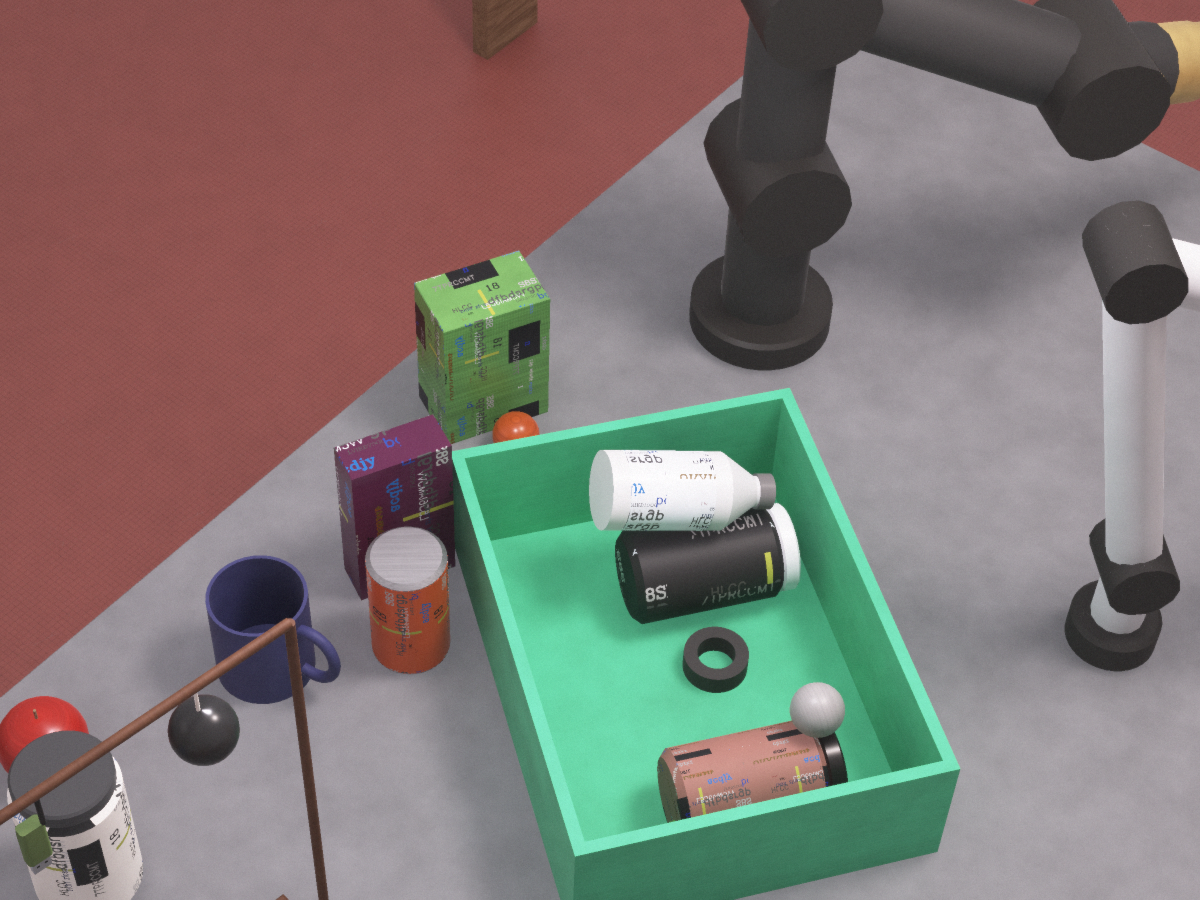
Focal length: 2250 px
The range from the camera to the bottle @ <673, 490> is 1.82 m.
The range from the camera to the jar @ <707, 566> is 1.87 m.
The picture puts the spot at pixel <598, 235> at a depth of 2.23 m.
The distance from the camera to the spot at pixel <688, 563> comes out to 1.87 m.
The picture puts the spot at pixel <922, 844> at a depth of 1.77 m.
